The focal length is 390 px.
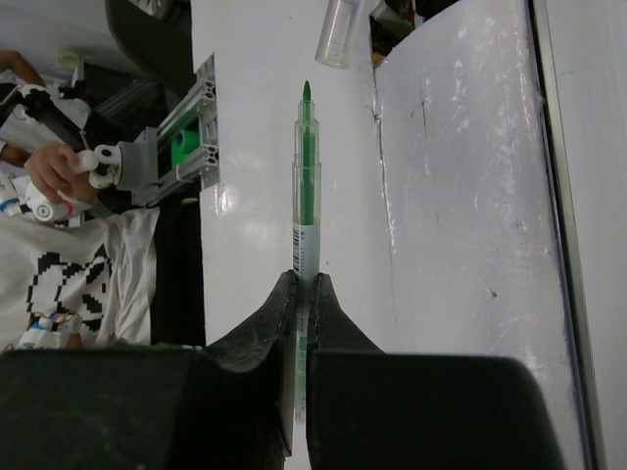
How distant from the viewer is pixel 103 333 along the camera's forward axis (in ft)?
3.29

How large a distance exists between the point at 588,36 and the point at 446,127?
0.11 m

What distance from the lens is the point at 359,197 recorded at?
1.332 ft

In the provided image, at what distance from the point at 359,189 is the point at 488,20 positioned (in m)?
0.19

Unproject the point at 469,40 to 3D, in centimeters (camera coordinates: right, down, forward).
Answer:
(11.8, -15.3, 30.4)

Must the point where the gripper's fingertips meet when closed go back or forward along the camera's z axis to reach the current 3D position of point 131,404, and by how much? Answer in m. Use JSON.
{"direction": "back", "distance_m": 0.118}

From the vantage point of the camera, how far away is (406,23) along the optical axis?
382 millimetres

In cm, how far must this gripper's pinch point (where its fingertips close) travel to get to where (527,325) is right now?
19.8

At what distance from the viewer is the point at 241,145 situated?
1.977 ft

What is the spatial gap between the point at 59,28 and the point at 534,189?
287.9 cm

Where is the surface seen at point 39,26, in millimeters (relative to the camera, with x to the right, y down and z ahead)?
(-1649, -1200, 2224)

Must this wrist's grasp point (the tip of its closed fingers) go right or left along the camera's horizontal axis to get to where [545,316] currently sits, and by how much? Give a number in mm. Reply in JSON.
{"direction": "right", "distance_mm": 159}

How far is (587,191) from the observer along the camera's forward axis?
0.25 metres

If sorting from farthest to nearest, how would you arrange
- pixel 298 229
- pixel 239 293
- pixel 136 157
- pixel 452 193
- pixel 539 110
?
1. pixel 136 157
2. pixel 239 293
3. pixel 452 193
4. pixel 539 110
5. pixel 298 229

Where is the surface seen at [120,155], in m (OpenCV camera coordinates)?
(-0.435, -0.167, 0.825)

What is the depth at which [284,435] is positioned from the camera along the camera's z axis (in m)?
0.08

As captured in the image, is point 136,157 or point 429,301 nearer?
point 429,301

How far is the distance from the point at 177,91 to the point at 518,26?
1.58 meters

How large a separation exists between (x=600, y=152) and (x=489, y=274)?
0.357 feet

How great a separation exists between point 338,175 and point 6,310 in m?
0.92

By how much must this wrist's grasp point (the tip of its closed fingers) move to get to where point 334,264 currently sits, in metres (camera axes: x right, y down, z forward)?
(0.020, 0.018, 0.286)

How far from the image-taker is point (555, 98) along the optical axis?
260 mm

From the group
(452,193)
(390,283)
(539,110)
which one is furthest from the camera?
(390,283)

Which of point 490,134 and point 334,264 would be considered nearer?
point 490,134

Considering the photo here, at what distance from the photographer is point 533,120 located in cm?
26.8

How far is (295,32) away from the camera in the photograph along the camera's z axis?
1.621 feet

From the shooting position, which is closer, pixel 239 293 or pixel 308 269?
pixel 308 269
